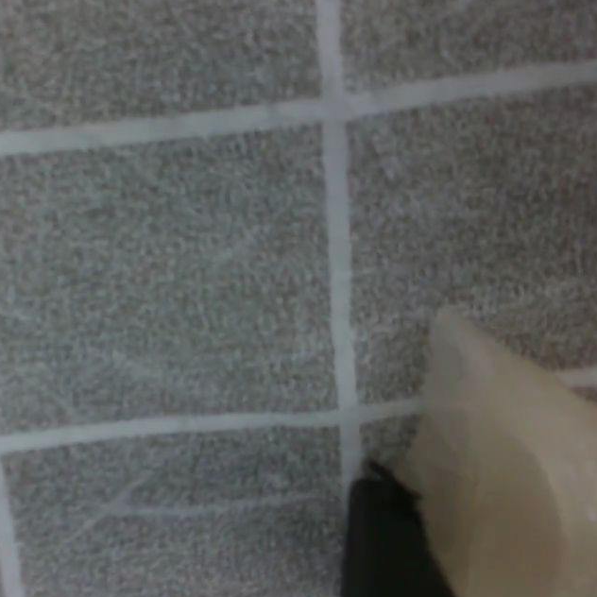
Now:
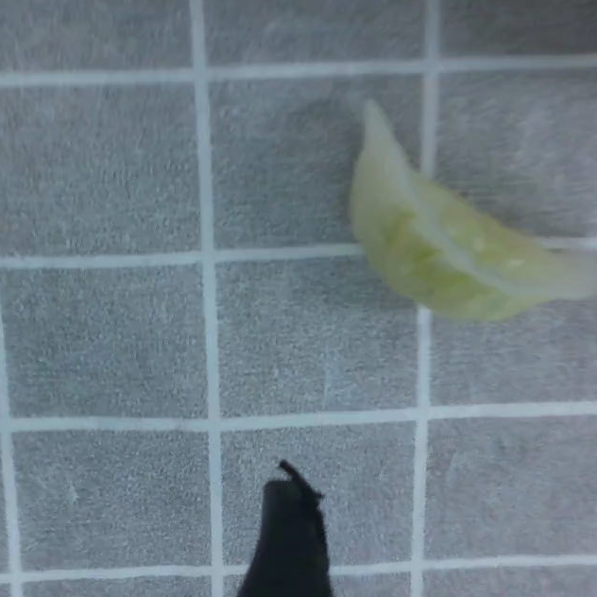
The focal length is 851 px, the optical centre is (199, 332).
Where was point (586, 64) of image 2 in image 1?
out of view
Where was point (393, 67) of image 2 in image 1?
out of view
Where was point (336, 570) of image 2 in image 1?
on the gripper
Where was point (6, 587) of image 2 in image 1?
out of view
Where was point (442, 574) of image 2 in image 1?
out of view
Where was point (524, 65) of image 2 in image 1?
out of view
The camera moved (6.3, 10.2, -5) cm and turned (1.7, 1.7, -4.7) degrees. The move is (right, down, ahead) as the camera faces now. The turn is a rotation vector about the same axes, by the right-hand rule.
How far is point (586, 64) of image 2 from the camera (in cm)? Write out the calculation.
Match in image 1: out of view, so can't triangulate
Depth ≈ 18.0 cm
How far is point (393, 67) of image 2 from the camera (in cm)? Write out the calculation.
Match in image 1: out of view, so can't triangulate
Depth ≈ 17.8 cm
